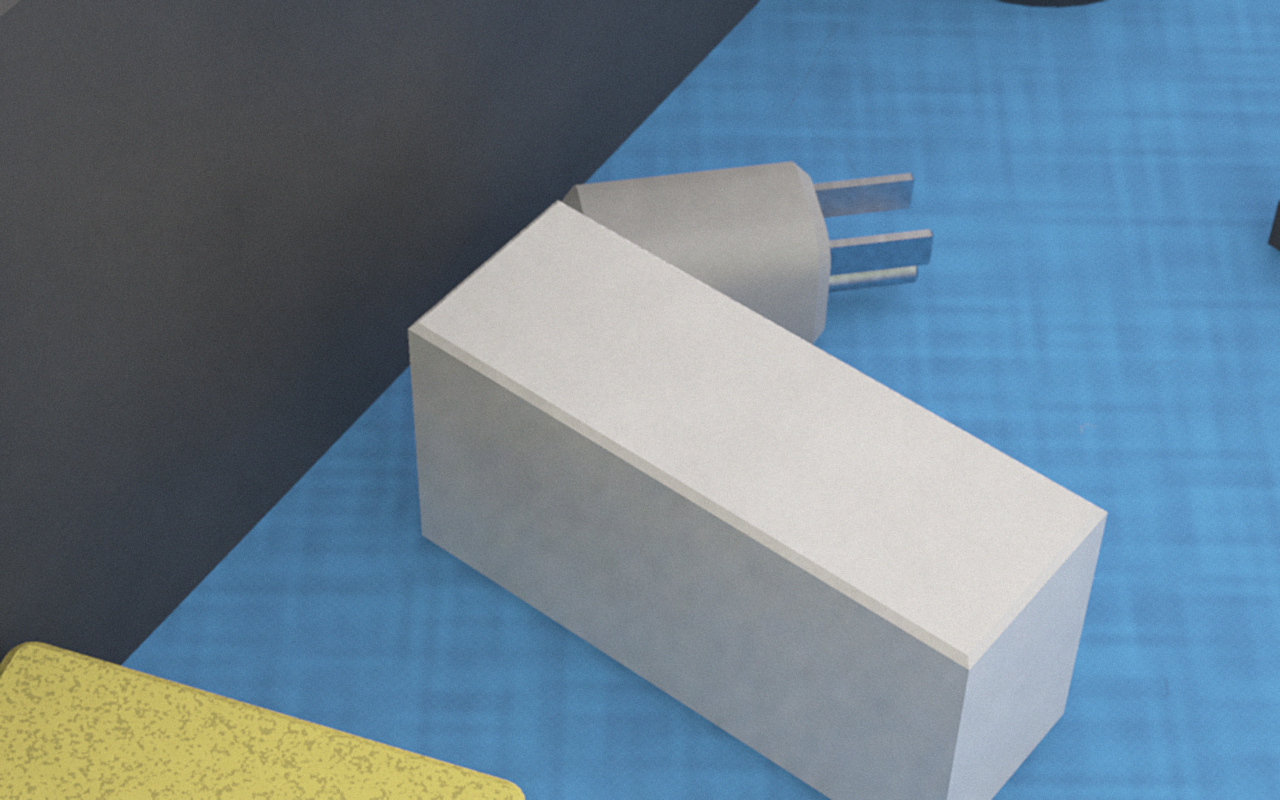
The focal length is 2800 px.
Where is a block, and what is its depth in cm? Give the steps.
Pixel: (748, 518)
Opposite edges: (409, 337), (1063, 709)
Size in pixels = sqrt((1063 - 409)^2 + (709 - 337)^2) = 752 px
Real size ≈ 10.5 cm
Distance = focal length * real size / size in pixels = 2800 * 10.5 / 752 = 39.1 cm
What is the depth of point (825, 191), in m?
0.439
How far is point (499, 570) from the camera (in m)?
0.409
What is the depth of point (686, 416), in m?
0.372
